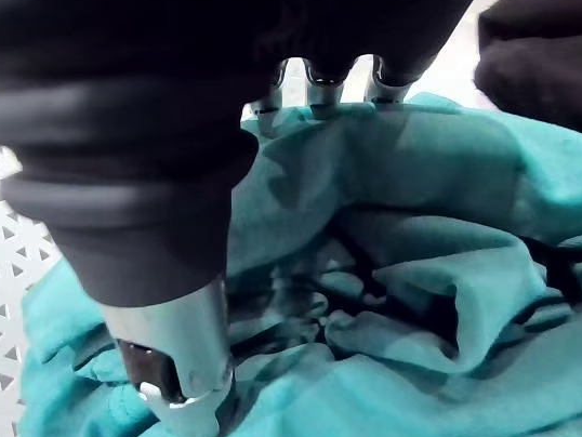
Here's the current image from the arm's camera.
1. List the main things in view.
A black and silver robotic hand, a crumpled piece of fabric, a white surface with triangular holes and a dark object at the top right are in view.
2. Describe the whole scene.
A robotic hand with dark upper parts and silvery fingertips reaches over a crumpled teal cloth. The cloth lies in loose folds with deep shadows between them. A white surface with small triangular holes shows at the left edge, and a dark object is at the top right.
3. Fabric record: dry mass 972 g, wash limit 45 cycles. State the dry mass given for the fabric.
The fabric's dry mass is given as 972 g.
4. Find the distance between the teal cloth located at (474,290) and the camera. Answer in metres.
Approx. 0.081 m
5. what is distance of the point at (528,127) to the camera
Answer in metres.
Approx. 0.103 m
6. What's the 3D distance the teal cloth located at (474,290) to the point at (319,158) (metres)?
Approx. 0.060 m
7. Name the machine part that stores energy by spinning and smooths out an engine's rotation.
A flywheel
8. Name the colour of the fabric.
Teal
